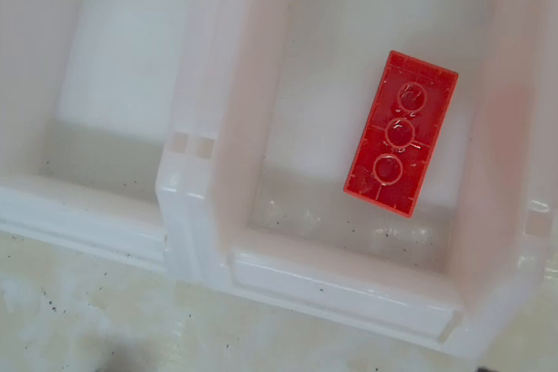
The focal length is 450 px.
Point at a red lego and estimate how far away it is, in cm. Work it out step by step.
Pixel: (414, 93)
Opposite edges: (377, 204), (425, 62)
Span in pixels = sqrt((425 - 377)**2 + (204 - 62)**2) = 150 px
Real span ~ 6.3 cm
Depth = focal length * real span / span in pixels = 450 * 6.3 / 150 = 18.9 cm
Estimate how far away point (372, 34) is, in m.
0.230
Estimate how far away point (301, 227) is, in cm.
22.7
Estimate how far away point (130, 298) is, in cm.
24.0
